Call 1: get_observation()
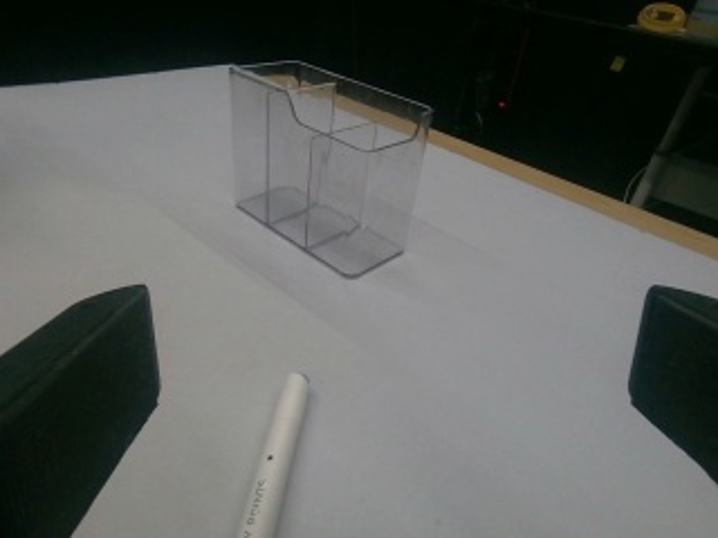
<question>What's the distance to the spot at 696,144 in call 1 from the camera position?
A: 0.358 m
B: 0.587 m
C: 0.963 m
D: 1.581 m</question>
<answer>D</answer>
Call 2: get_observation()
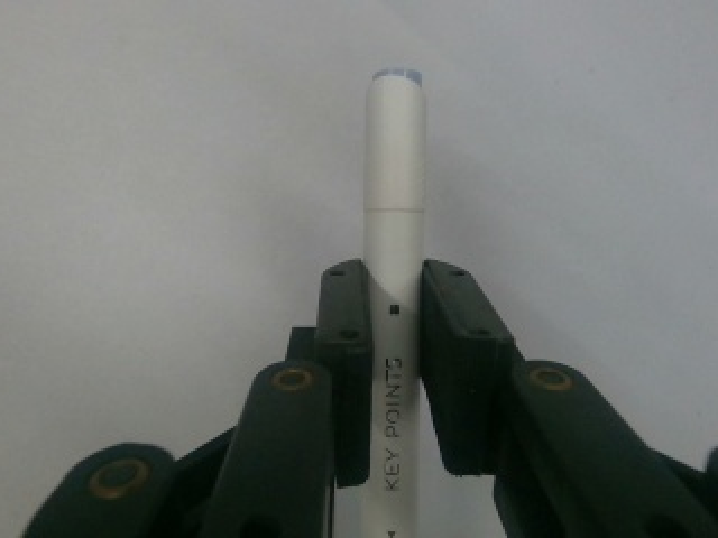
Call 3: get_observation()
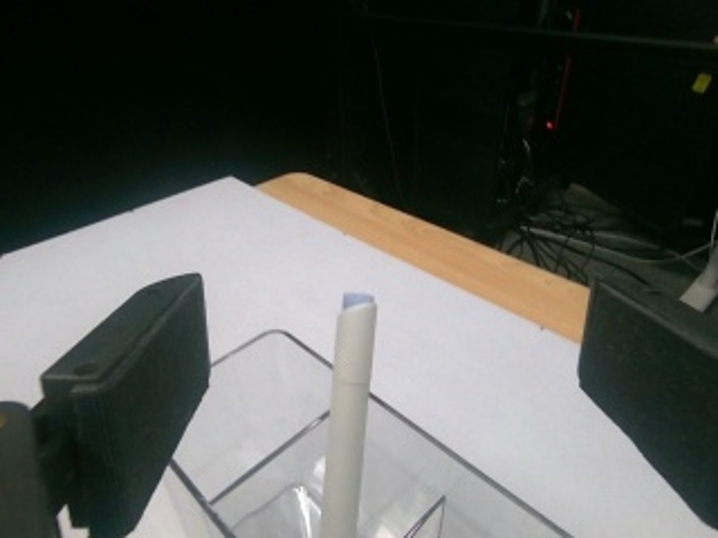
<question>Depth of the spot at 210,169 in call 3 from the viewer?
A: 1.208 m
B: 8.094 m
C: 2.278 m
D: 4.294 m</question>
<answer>A</answer>
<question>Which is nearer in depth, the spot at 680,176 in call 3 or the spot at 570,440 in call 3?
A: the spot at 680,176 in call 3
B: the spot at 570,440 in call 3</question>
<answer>B</answer>
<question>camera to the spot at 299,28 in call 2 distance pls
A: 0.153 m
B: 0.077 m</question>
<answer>A</answer>
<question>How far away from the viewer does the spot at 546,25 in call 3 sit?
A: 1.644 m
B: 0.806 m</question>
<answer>A</answer>
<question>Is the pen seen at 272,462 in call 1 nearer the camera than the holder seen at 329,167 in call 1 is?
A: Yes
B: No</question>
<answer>A</answer>
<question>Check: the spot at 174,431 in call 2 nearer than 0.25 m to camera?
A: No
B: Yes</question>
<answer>B</answer>
